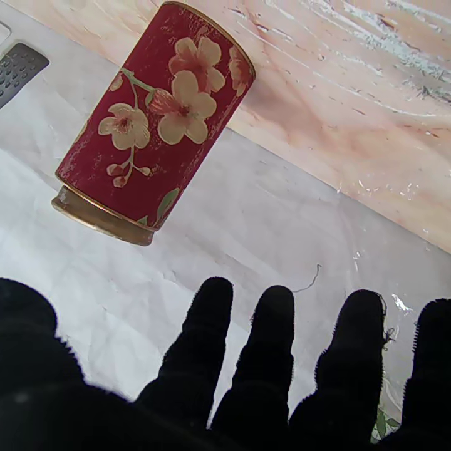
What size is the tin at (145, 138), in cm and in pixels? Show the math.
Physical size ≈ 19.0 cm
Edge pixels: (90, 225), (218, 25)
Size in the image = √((218 - 90)² + (225 - 25)²) = 237 px
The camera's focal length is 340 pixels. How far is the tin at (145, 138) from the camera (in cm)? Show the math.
Depth = focal length · physical size / size in the image = 340 · 19.0 / 237 = 27.3 cm
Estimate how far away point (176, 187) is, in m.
0.30
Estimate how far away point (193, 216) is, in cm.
52.1
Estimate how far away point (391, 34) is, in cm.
17.7
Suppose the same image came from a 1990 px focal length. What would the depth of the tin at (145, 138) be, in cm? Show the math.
Depth = focal length · physical size / size in the image = 1990 · 19.0 / 237 = 159.5 cm
